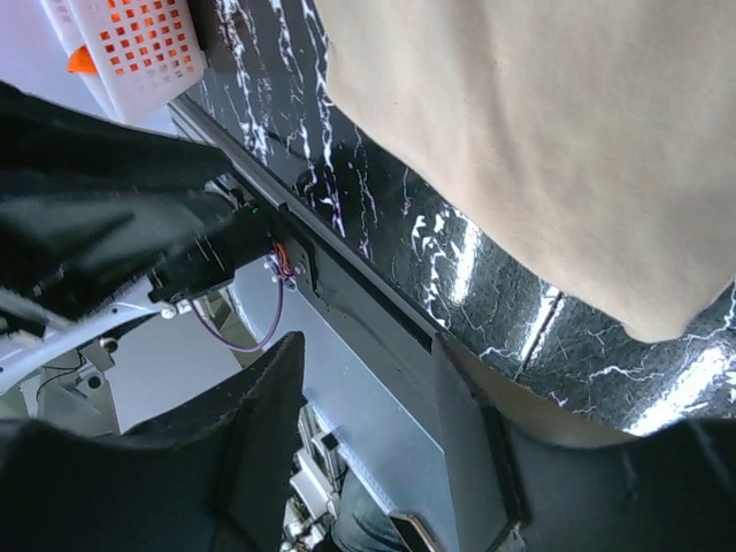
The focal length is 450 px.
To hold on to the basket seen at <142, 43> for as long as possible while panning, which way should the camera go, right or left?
left
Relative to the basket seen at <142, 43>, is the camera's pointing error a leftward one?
no
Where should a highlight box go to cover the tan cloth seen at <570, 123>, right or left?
right
